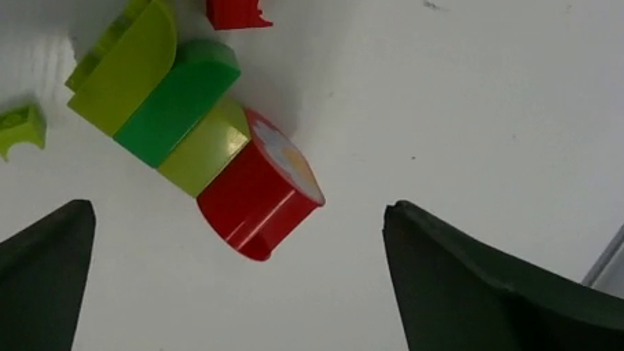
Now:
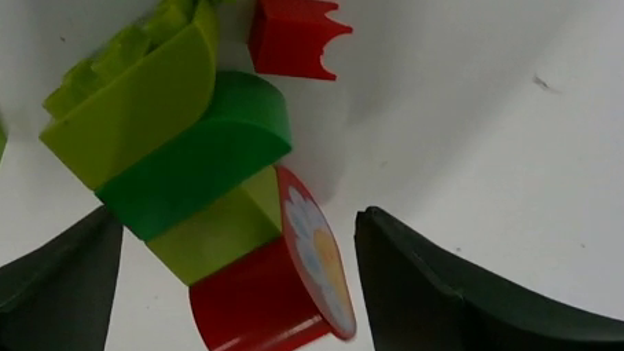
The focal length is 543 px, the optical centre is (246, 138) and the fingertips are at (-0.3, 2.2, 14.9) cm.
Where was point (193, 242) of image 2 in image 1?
[190, 162]
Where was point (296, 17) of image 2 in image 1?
out of view
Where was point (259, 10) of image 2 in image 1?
out of view
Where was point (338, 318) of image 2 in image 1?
[309, 193]
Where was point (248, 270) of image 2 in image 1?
[236, 174]
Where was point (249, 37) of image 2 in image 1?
[206, 9]
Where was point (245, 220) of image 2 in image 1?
[222, 137]
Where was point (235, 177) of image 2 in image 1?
[206, 104]
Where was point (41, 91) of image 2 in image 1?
[64, 76]
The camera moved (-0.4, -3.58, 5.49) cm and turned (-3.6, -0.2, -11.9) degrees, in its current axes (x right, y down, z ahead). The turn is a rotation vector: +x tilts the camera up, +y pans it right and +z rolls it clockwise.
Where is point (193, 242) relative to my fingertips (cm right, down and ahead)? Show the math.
Match in image 1: (190, 162)
Lens distortion: small
Corrected for the turn = (190, 162) rotated by (3.6, 0.2, 11.9) degrees = (192, 116)
Shift in y = 116 - 242 = -126 px
Pixels from centre = 116 - 138 = -22 px
Depth = (focal length * move down - pixels from centre * move ahead) / shift = (543 * (-3.58) - (-22) * 5.49) / (-126) = (-1943.94 - (-120.78)) / (-126) = -1823.16 / (-126) = 14.5 cm
Right of the camera = (x - centre x) * depth / focal length = (193 - 246) * 14.5 / 543 = -1.4 cm
Down from the camera = (y - centre y) * depth / focal length = (242 - 138) * 14.5 / 543 = 2.8 cm
From the fingertips = (right, down, depth) - fingertips = (-1.4, 2.8, 14.5) - (-0.3, 2.2, 14.9) = (-1.1, 0.6, -0.4) cm
Would the fingertips close on that exact spot? yes
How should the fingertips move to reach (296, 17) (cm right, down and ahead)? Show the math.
Match in image 1: out of view, so can't triangulate
Estimated depth: about 13.5 cm
Right of the camera = (x - centre x) * depth / focal length = (296 - 246) * 13.5 / 543 = 1.2 cm
Down from the camera = (y - centre y) * depth / focal length = (17 - 138) * 13.5 / 543 = -3.0 cm
From the fingertips = (right, down, depth) - fingertips = (1.2, -3.0, 13.5) - (-0.3, 2.2, 14.9) = (1.5, -5.2, -1.4) cm
Would the fingertips close on that exact spot? no
